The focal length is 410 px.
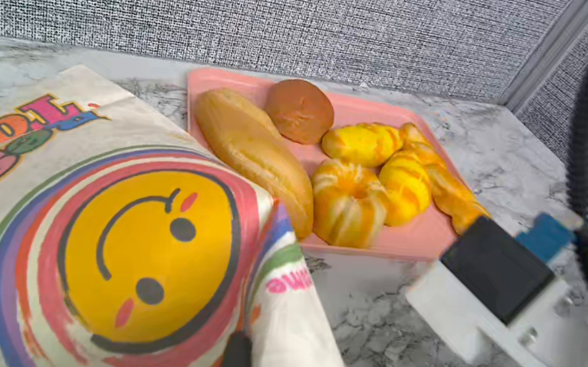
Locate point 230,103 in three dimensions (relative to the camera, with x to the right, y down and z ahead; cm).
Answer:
(-7.2, -8.4, 45.2)

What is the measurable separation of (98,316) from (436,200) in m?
0.489

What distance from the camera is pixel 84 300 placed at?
107 millimetres

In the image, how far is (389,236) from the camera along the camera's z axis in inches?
18.91

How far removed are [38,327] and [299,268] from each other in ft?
0.224

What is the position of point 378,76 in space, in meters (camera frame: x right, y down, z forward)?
(0.150, -0.184, 0.755)

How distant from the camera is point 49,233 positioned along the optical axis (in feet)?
0.381

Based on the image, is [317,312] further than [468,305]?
No

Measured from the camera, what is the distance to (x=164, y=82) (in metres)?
0.510

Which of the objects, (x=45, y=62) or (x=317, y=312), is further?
(x=45, y=62)

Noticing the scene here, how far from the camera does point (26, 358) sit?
0.101 m

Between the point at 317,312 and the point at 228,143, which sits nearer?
the point at 317,312

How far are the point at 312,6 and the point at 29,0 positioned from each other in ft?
1.311

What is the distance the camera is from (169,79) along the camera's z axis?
0.520 m

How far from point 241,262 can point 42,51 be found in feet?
1.591

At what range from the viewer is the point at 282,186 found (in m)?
0.407

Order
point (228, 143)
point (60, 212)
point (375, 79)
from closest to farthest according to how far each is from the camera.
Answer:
point (60, 212) → point (228, 143) → point (375, 79)

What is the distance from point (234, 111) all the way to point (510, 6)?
0.587 m

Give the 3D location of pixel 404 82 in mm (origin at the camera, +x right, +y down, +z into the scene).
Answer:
(202, -181, 786)

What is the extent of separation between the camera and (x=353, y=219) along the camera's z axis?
42.6cm

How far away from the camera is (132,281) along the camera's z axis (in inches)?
4.26

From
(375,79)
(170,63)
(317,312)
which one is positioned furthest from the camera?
(375,79)

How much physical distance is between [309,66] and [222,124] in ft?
0.980
